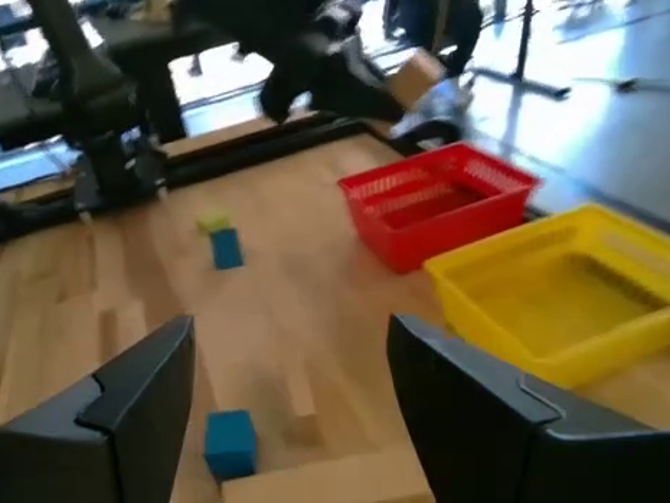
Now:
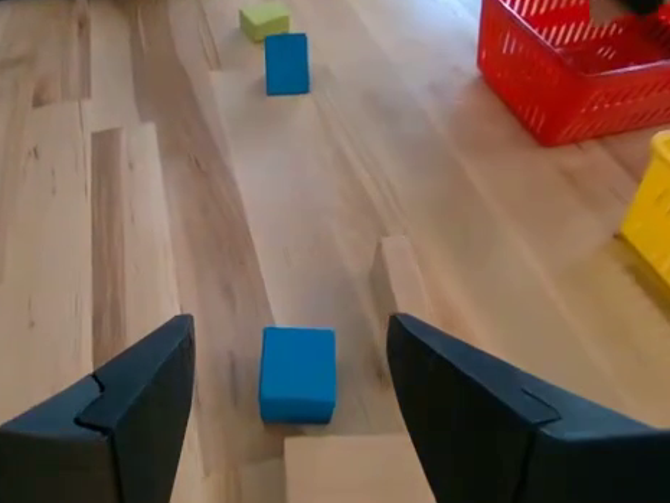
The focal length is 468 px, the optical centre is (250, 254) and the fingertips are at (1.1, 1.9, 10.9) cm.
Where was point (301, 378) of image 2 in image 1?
[233, 439]
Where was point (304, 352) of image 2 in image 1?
[238, 425]
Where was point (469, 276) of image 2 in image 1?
[350, 367]
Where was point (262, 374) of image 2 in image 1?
[206, 440]
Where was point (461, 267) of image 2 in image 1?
[345, 362]
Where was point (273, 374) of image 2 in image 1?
[212, 438]
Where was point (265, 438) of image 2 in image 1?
[213, 489]
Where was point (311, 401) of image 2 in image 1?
[236, 451]
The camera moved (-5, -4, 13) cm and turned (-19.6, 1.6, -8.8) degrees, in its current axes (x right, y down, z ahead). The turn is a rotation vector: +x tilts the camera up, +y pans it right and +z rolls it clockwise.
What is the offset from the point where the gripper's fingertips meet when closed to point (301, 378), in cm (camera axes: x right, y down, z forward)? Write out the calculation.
In image 1: (233, 439)
Lens distortion: small
Corrected for the turn = (233, 439) rotated by (19.6, -1.6, 8.8) degrees = (207, 266)
Shift in y = 266 - 378 = -112 px
Pixels from centre = 266 - 254 = 12 px
Depth = (focal length * move down - pixels from centre * move ahead) / shift = (468 * (-4) - 12 * 13) / (-112) = (-1872 - 156) / (-112) = -2028 / (-112) = 18.1 cm
Right of the camera = (x - centre x) * depth / focal length = (301 - 250) * 18.1 / 468 = 2.0 cm
Down from the camera = (y - centre y) * depth / focal length = (378 - 254) * 18.1 / 468 = 4.8 cm
From the fingertips = (right, down, depth) - fingertips = (2.0, 4.8, 18.1) - (1.1, 1.9, 10.9) = (0.9, 2.9, 7.2) cm
Between the fingers? no
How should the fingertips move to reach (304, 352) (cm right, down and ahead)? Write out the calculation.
In image 1: (238, 425)
Lens distortion: small
Corrected for the turn = (238, 425) rotated by (19.6, -1.6, 8.8) degrees = (213, 254)
Shift in y = 254 - 352 = -98 px
Pixels from centre = 254 - 254 = 0 px
Depth = (focal length * move down - pixels from centre * move ahead) / shift = (468 * (-4) - 0 * 13) / (-98) = (-1872 - 0) / (-98) = -1872 / (-98) = 19.1 cm
Right of the camera = (x - centre x) * depth / focal length = (304 - 250) * 19.1 / 468 = 2.2 cm
Down from the camera = (y - centre y) * depth / focal length = (352 - 254) * 19.1 / 468 = 4.0 cm
From the fingertips = (right, down, depth) - fingertips = (2.2, 4.0, 19.1) - (1.1, 1.9, 10.9) = (1.1, 2.1, 8.2) cm
Between the fingers? no
